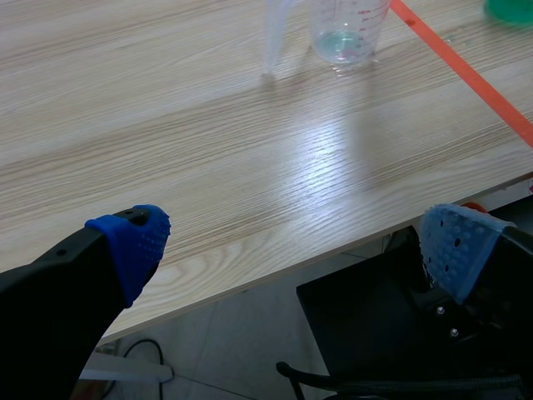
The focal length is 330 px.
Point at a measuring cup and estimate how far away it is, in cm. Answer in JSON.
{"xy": [345, 25], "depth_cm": 31.2}
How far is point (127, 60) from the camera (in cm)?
38.6
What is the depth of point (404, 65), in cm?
35.0
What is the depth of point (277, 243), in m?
0.264
